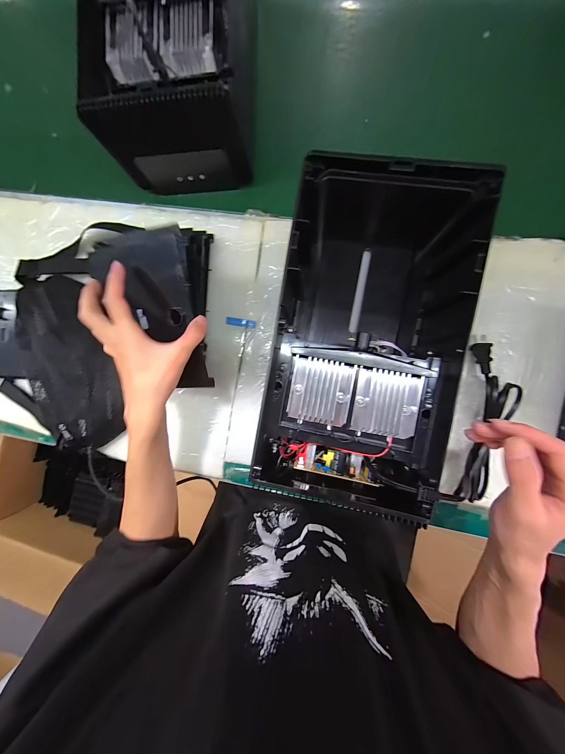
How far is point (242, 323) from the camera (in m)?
0.40
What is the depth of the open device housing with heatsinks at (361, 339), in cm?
32.4
